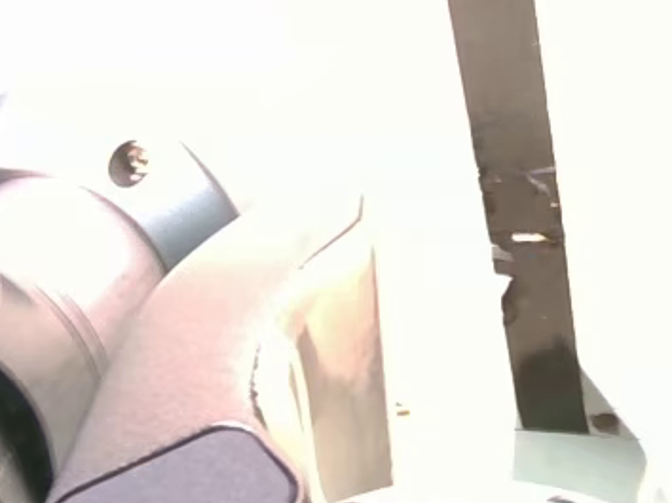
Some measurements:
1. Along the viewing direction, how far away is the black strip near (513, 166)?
Maybe 18.1 cm.
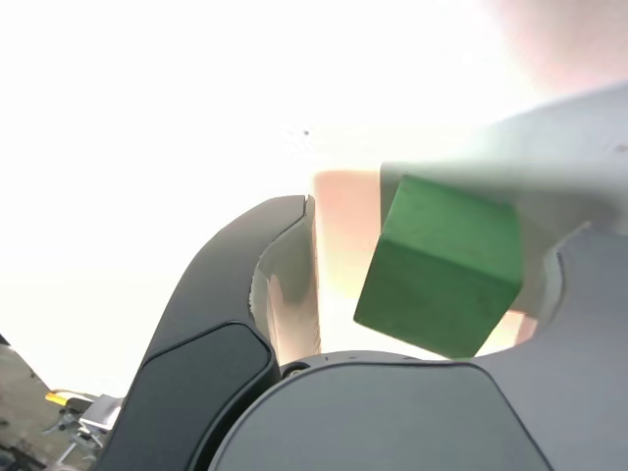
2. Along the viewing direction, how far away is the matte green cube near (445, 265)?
Maybe 10.3 cm.
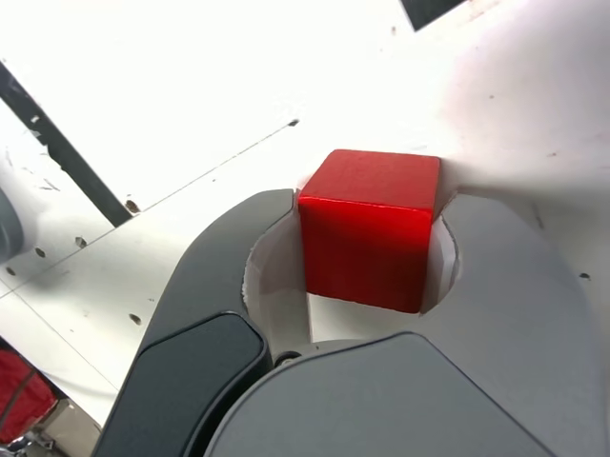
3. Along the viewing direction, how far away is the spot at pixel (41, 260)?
Maybe 26.9 cm.
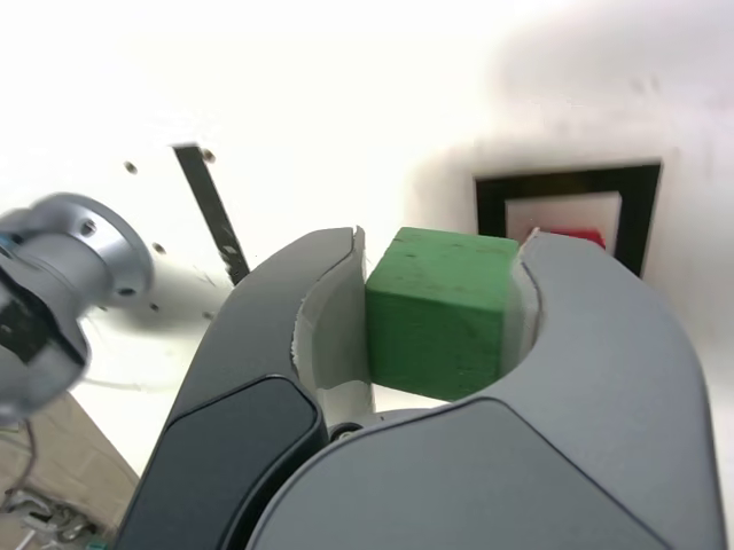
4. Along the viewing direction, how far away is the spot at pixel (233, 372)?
Maybe 7.7 cm.
